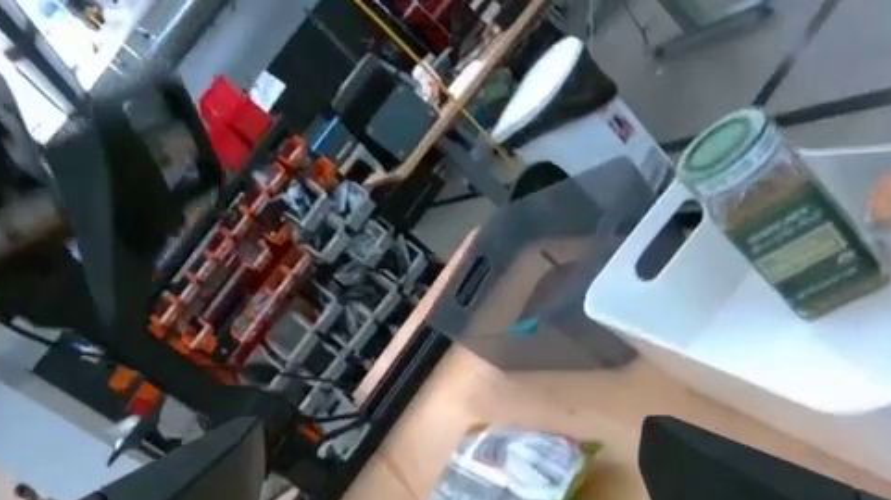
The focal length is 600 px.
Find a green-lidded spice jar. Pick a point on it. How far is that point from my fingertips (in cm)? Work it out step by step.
Where the fingertips would meet: at (449, 440), depth ~ 10.9 cm
Green-lidded spice jar: at (775, 210), depth ~ 27.6 cm
Forward = object depth - fingertip depth = 27.6 - 10.9 = 16.7 cm
Right of the fingertips ~ 16.8 cm
Down from the fingertips ~ -7.8 cm
Distance = sqrt(forward**2 + right**2 + down**2) = sqrt(16.7**2 + 16.8**2 + (-7.8)**2) = 24.9 cm
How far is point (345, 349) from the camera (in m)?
2.30
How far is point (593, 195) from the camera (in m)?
0.48
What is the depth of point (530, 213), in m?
0.55
